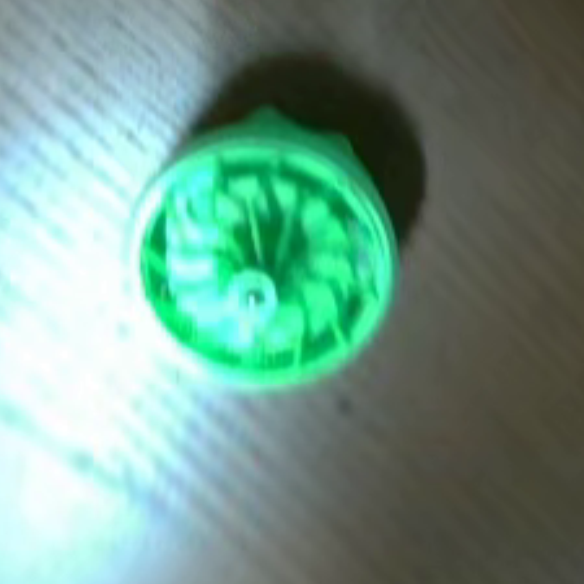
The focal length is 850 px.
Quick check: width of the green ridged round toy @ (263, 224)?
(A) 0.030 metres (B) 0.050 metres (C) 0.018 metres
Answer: B
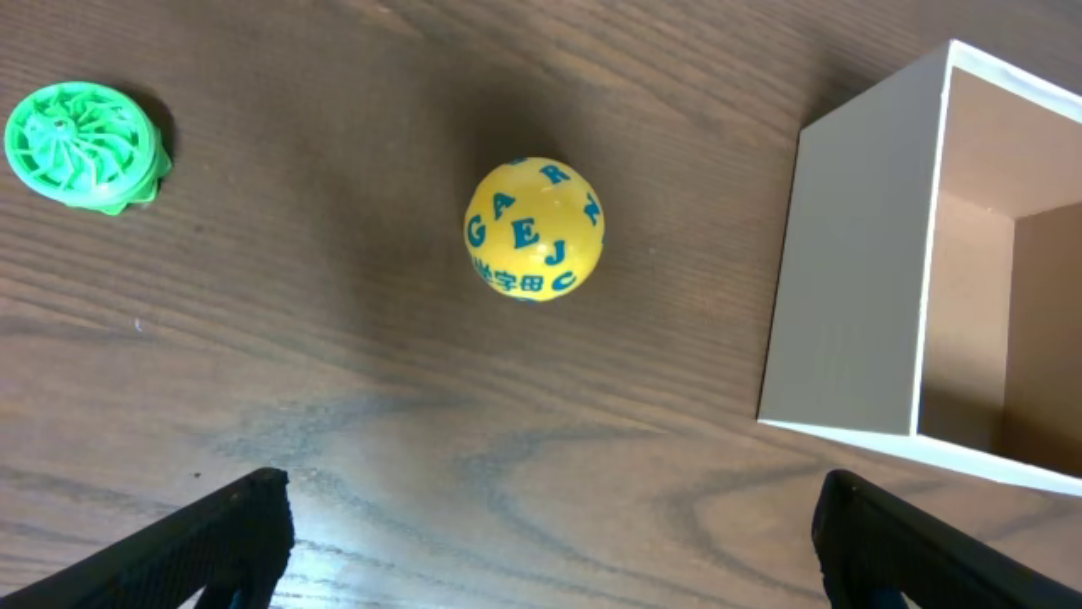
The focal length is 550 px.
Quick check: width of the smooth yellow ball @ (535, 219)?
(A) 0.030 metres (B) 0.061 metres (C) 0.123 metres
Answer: B
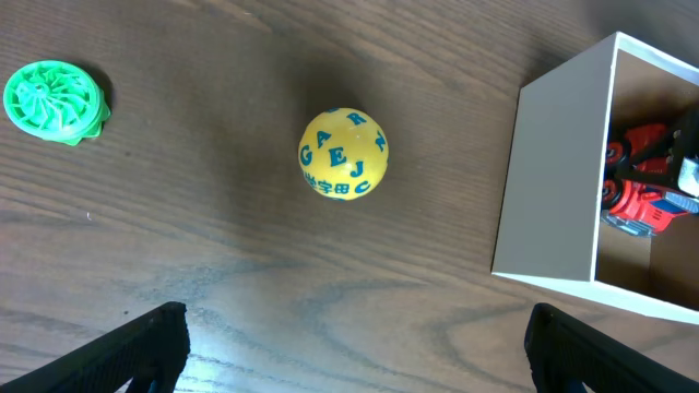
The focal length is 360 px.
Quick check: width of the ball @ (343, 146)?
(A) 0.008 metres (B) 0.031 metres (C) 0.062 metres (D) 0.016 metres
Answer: C
